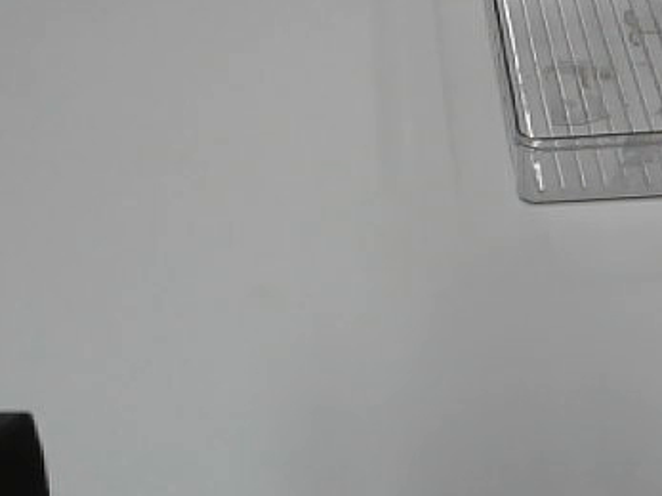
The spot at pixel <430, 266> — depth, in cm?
The depth is 44.6 centimeters.
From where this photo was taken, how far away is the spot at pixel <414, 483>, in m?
Its depth is about 0.376 meters.
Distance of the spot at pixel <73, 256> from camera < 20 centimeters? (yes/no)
no
